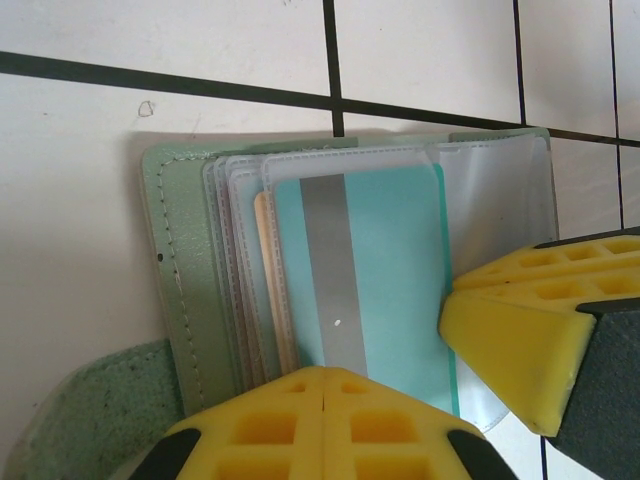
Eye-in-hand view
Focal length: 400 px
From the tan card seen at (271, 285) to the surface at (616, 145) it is twenty-three centimetres.
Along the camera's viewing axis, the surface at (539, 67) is eighteen centimetres out.
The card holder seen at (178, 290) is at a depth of eight centimetres.
